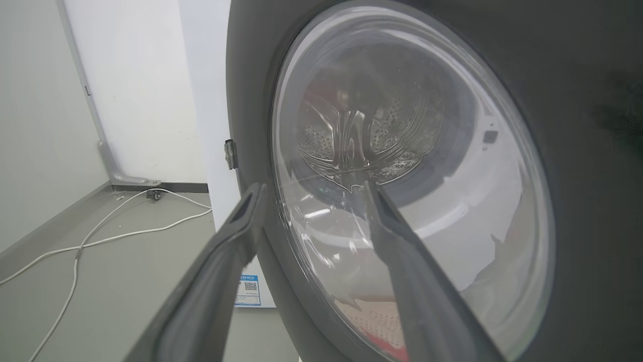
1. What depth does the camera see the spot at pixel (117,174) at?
42.3 inches
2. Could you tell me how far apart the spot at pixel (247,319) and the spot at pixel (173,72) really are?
34.8 inches
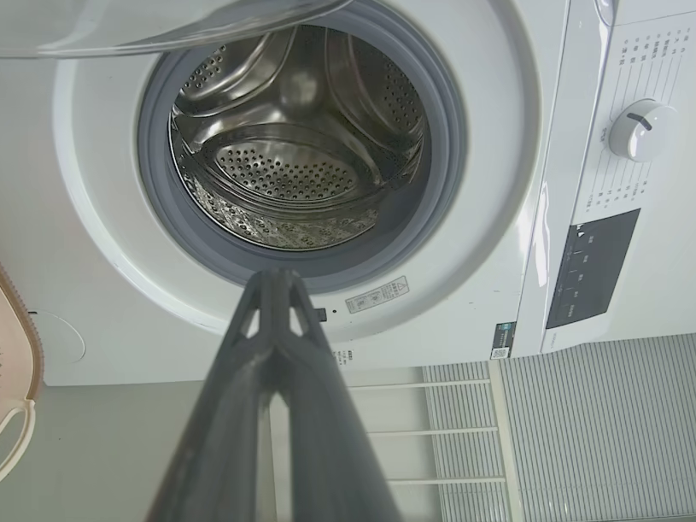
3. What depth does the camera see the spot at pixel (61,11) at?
12.8 inches
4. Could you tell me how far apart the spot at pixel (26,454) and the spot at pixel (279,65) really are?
30.4 inches
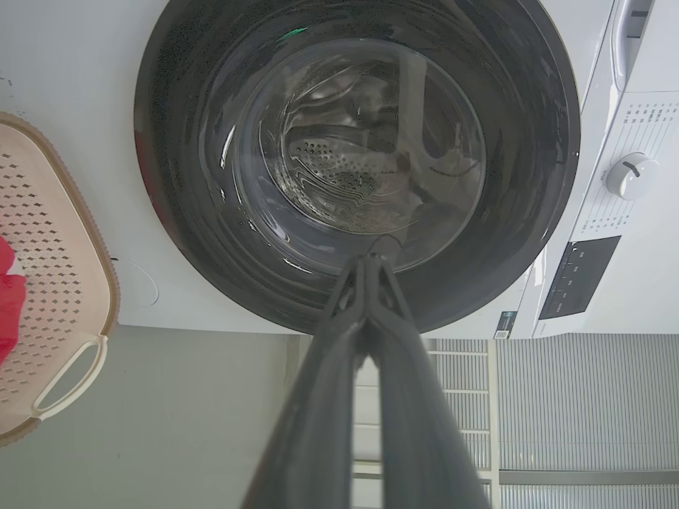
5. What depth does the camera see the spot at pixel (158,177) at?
16.9 inches
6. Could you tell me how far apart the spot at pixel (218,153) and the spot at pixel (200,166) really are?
1.0 inches
